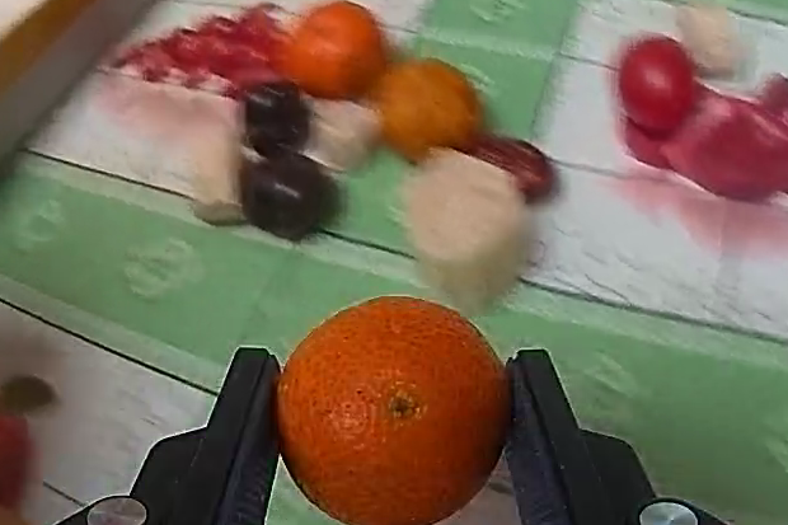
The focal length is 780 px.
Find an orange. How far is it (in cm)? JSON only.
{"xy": [392, 401], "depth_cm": 9.6}
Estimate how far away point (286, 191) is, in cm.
22.5
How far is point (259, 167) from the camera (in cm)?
22.9
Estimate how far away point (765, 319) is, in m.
0.192
